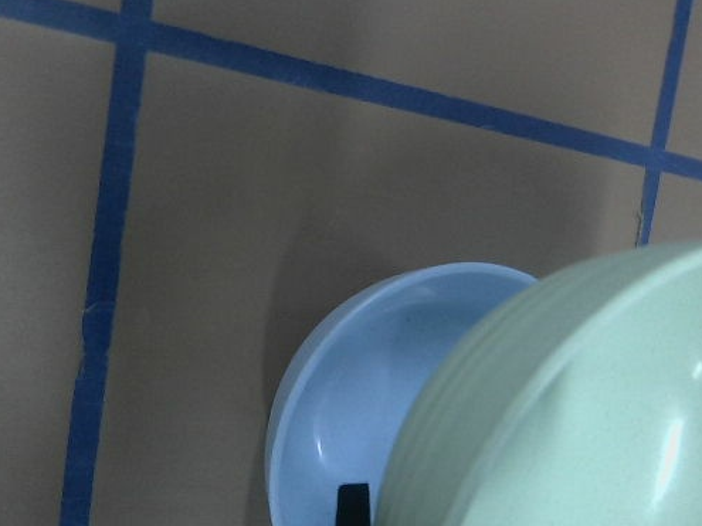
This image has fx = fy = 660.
Which of the spot at pixel (342, 294) and the green bowl @ (623, 431) is the camera farther from? I think the spot at pixel (342, 294).
For the log: distance between the blue bowl @ (346, 401) and the spot at pixel (394, 24)? ~14.7 cm
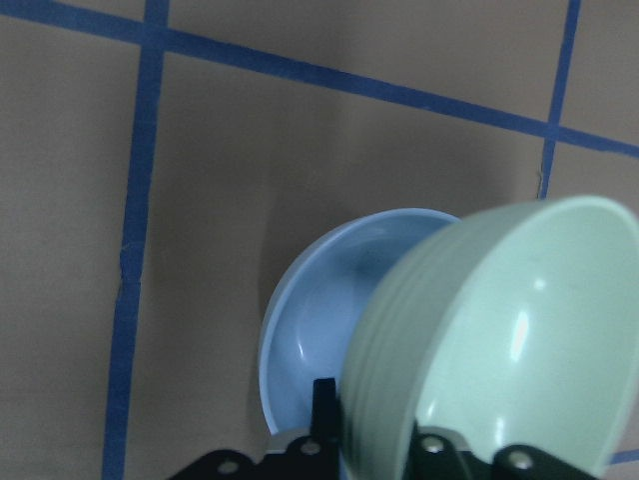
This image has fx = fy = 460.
For the log: distance between the blue bowl @ (319, 340) and the spot at pixel (423, 432)? ~12.6 cm
